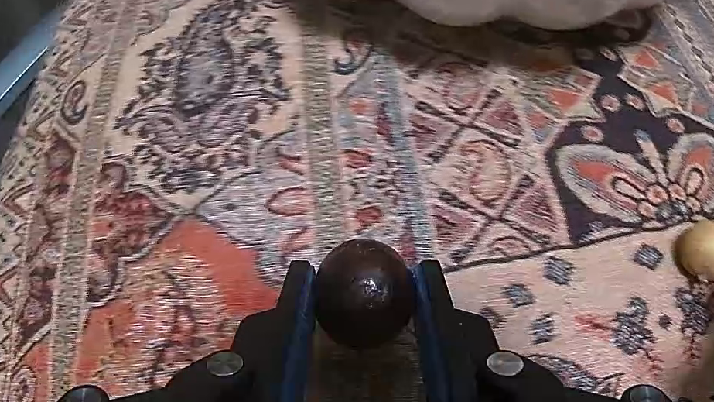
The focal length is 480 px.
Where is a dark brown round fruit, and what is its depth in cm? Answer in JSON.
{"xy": [367, 293], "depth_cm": 10.8}
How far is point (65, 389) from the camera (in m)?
0.130
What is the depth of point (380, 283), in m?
0.109
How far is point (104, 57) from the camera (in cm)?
22.2
